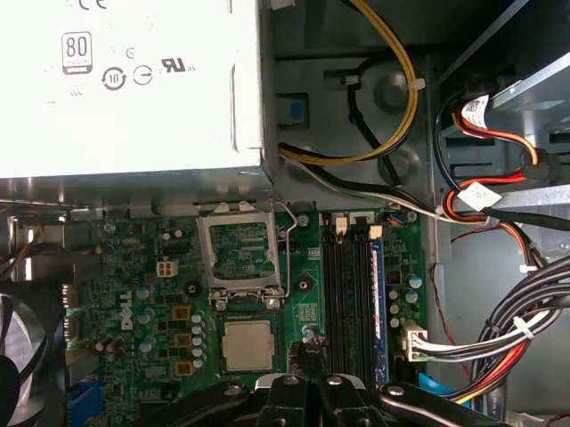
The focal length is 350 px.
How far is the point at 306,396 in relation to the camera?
9.6 cm

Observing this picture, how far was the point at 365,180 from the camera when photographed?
24.9 centimetres

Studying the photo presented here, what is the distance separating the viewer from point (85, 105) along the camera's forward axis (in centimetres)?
9.9

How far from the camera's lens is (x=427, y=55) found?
9.56 inches

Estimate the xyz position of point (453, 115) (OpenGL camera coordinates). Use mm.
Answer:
(98, 60, -202)

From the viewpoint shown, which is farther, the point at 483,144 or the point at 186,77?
the point at 483,144

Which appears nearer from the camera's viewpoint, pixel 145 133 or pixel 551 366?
pixel 145 133

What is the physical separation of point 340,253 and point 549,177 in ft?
0.39

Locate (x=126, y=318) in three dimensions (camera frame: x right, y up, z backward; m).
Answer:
(-0.107, -0.068, -0.240)

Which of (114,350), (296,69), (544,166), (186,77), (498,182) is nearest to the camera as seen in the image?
(186,77)

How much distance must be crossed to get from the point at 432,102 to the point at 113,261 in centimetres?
24.5

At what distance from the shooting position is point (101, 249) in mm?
231

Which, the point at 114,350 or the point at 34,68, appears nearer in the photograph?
the point at 34,68

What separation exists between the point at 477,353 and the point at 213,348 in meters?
0.16

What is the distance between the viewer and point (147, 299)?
0.24 meters

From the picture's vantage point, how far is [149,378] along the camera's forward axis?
23.9cm

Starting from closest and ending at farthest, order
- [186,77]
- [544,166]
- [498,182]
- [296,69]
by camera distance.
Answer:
[186,77] → [544,166] → [498,182] → [296,69]

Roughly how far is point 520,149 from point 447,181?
0.10 meters

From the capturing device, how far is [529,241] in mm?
199

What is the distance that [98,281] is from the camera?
0.24 metres

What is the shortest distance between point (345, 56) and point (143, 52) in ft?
0.62

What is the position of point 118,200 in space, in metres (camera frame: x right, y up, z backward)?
(-0.094, 0.010, -0.200)

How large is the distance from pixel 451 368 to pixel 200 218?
0.20m
